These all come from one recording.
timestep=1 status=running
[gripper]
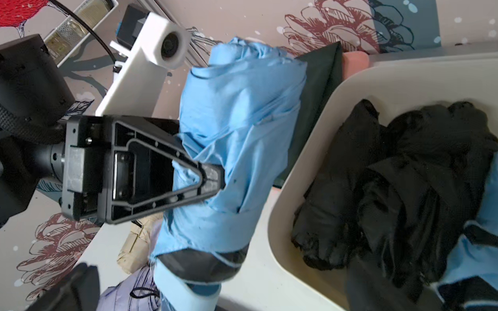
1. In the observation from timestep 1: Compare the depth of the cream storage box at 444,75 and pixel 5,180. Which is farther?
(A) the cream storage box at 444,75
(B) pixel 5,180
A
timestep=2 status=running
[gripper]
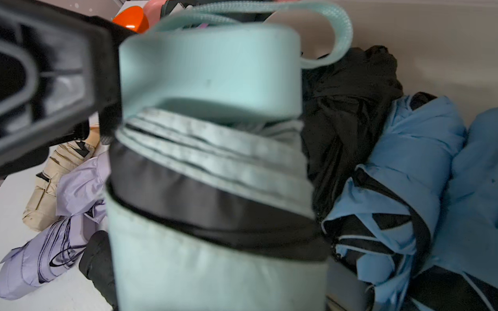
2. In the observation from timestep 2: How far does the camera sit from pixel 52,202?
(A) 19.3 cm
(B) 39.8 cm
B
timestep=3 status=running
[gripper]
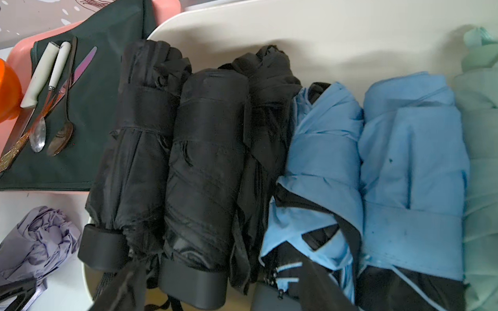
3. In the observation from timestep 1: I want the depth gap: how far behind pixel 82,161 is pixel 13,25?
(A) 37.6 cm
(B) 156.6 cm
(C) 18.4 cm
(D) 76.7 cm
A
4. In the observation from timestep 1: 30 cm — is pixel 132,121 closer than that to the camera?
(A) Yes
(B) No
A
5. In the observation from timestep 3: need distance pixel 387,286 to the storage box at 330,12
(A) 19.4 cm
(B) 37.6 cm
A
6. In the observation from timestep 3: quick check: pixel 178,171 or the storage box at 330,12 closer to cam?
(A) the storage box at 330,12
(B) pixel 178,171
B
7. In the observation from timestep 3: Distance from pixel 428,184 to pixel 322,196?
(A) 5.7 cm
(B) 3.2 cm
A
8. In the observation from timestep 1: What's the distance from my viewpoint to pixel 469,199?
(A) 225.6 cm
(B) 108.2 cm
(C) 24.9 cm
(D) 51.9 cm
C
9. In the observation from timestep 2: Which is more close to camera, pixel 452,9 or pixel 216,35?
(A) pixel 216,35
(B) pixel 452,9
A
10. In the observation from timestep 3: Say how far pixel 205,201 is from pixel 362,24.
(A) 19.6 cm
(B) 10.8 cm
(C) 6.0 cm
A
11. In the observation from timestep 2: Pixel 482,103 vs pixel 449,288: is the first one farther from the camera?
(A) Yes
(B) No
A
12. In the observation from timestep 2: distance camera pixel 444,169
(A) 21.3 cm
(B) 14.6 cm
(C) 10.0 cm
A
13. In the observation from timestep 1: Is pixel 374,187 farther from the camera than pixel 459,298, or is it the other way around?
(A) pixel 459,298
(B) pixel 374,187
B
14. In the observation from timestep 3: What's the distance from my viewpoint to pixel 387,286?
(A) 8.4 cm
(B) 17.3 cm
B
